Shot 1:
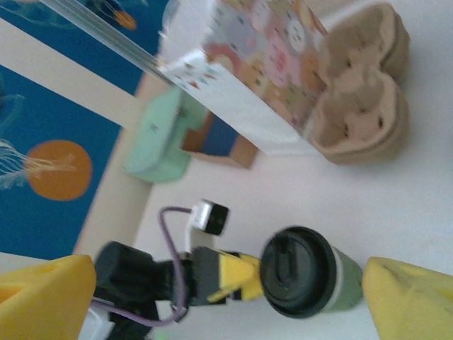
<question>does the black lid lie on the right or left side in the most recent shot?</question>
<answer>right</answer>
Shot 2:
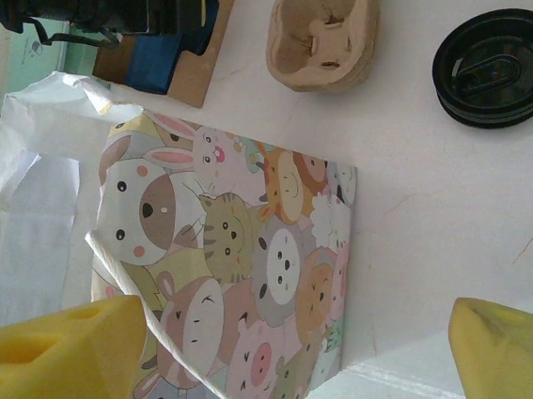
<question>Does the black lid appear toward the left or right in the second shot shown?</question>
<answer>right</answer>
